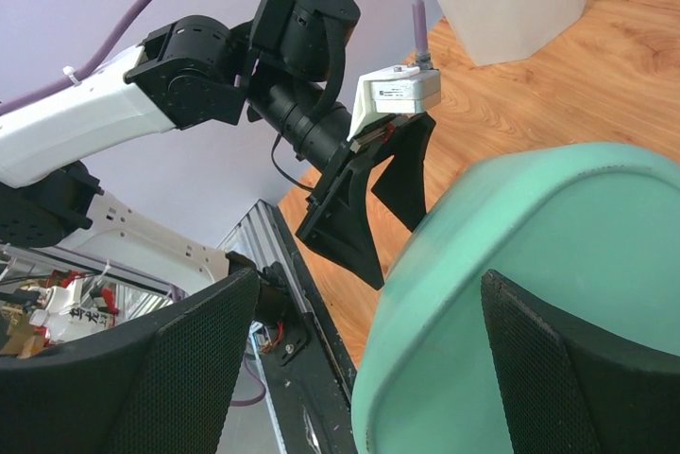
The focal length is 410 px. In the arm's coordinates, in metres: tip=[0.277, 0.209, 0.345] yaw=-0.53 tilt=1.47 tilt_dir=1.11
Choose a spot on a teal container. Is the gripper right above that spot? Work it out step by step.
Teal container: pixel (631, 245)
Going straight down, the gripper lands at: (582, 405)
Gap right in the image ~ 0.083 m
Gap up in the image ~ 0.002 m
Image right, in the arm's axes = (cos(yaw), sin(yaw)) = (cos(-0.53), sin(-0.53)) = (0.863, -0.506)
Image up, in the arm's axes = (-sin(yaw), cos(yaw)) = (0.506, 0.863)
Move = gap right * image right + gap up * image up = 0.083 * (0.863, -0.506) + 0.002 * (0.506, 0.863) = (0.073, -0.040) m
Goal = tip + move = (0.277, 0.209) + (0.073, -0.040) = (0.350, 0.169) m
Distance to move = sqrt(0.073**2 + (-0.040)**2) = 0.083 m
Lined up (within 0.02 m)? 0.083 >= 0.02, so no
